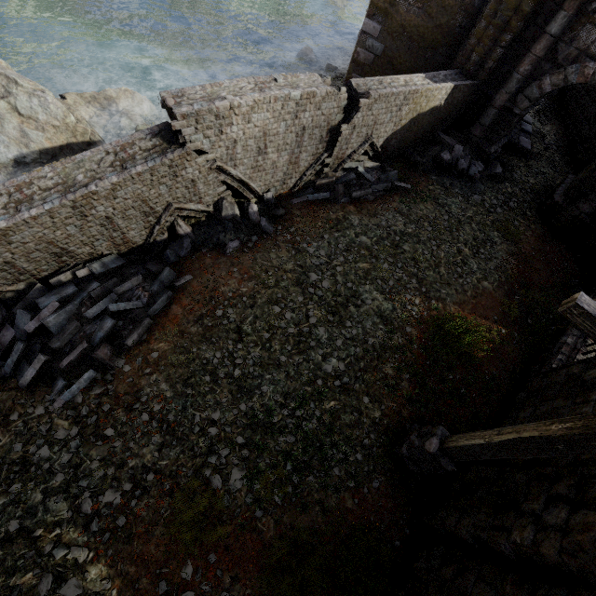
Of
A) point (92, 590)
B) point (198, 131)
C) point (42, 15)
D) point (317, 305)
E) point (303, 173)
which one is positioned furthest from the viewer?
point (42, 15)

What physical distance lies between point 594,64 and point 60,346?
15.3m

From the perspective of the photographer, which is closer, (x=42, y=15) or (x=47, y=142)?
(x=47, y=142)

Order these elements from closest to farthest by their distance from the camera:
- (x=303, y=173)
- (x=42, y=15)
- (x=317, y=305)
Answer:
(x=317, y=305) < (x=303, y=173) < (x=42, y=15)

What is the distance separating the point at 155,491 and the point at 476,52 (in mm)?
14739

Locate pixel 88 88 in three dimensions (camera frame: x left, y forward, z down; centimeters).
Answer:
(1018, 1452, -1023)

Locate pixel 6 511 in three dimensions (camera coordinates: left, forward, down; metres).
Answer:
(4.71, 4.81, 3.45)

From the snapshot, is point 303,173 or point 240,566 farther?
point 303,173

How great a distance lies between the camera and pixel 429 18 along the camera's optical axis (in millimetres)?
10438

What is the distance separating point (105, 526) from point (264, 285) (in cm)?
538

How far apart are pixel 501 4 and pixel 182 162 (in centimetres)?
1061

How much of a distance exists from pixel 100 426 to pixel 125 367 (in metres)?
1.14

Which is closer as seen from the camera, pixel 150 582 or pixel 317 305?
pixel 150 582

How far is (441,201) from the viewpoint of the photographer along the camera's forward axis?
10266mm

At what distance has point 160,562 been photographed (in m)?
4.84

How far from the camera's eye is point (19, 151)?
9453 millimetres

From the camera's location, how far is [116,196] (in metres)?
6.11

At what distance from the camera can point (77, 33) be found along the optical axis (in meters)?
16.4

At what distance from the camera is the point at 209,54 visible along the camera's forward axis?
1795 centimetres

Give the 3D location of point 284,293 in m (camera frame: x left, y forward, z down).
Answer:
(0.34, 7.50, -0.11)

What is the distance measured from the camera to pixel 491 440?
429 centimetres

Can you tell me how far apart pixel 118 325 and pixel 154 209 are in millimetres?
2777

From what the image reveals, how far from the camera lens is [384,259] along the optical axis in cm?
861
